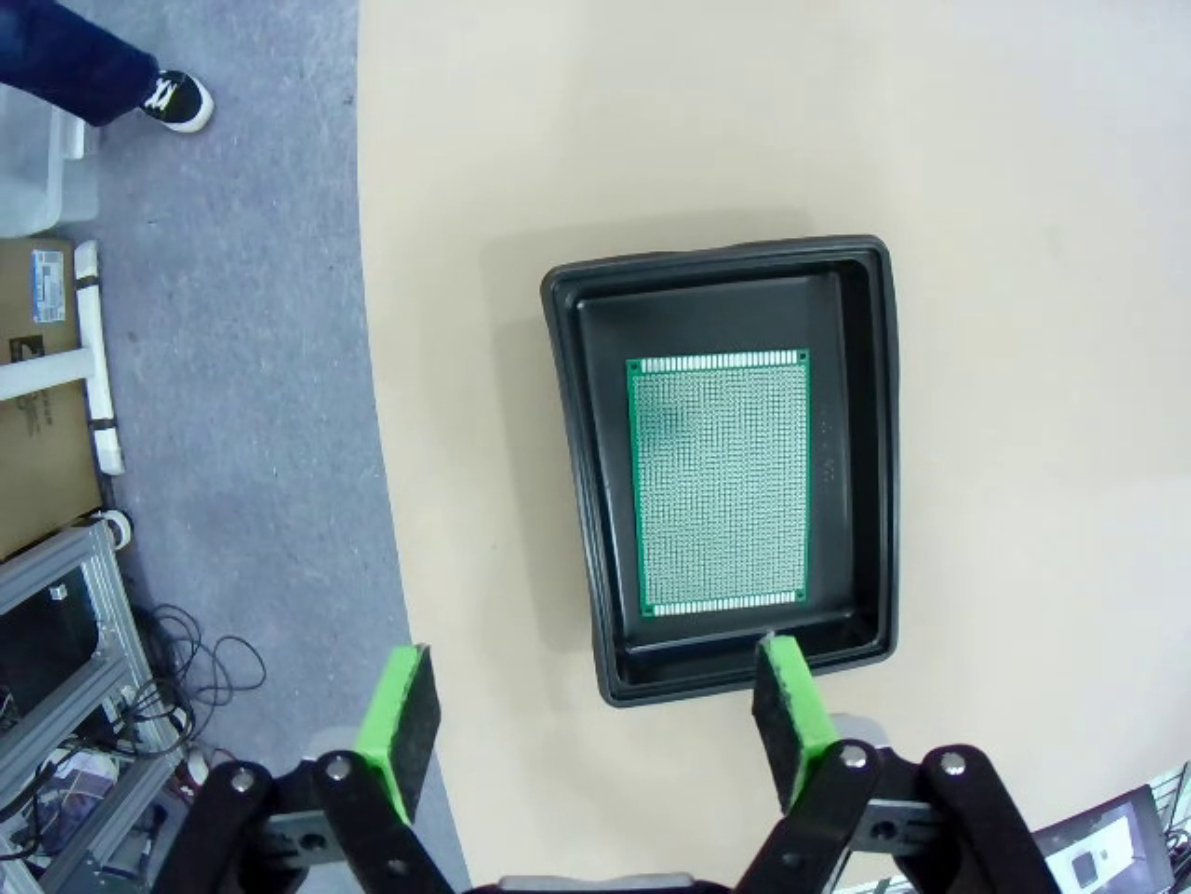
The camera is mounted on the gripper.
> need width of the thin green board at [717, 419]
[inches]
Looks like 3.1 in.
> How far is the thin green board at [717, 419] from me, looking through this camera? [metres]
The depth is 0.284 m.
